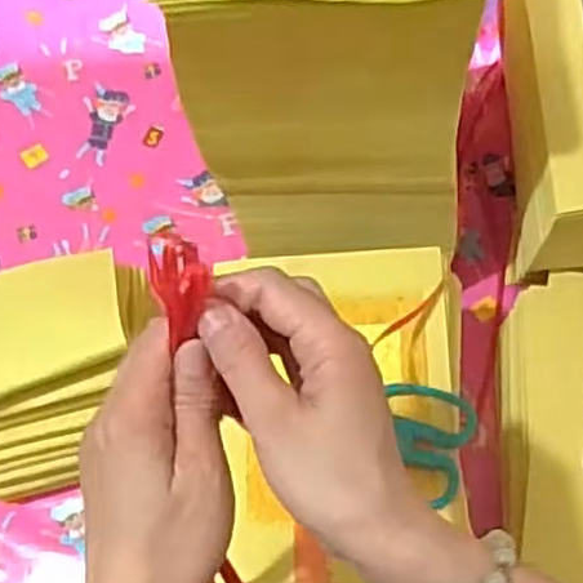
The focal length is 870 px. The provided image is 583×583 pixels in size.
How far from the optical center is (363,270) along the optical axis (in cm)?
61.1

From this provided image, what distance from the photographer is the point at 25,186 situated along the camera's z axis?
809 millimetres

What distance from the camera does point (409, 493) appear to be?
0.317 metres

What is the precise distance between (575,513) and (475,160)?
336mm

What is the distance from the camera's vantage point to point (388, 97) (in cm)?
51.1

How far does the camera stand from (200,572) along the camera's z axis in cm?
32.2

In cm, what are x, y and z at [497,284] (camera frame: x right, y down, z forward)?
(17.5, -0.5, 73.3)

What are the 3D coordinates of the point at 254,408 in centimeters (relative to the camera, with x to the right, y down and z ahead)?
(-1.4, 4.5, 32.7)

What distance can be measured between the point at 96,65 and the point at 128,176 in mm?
116

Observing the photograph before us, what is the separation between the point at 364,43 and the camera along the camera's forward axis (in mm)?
463

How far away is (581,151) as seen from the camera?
57.8 cm

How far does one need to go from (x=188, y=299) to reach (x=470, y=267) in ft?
1.479

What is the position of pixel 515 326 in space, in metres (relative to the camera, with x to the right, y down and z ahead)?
(0.175, 0.028, 0.671)

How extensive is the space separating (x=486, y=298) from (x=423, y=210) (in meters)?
0.136

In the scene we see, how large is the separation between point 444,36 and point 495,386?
32.7cm

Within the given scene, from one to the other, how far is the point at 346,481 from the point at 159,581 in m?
0.080

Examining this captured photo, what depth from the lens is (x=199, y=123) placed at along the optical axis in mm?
539

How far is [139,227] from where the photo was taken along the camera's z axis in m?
0.782
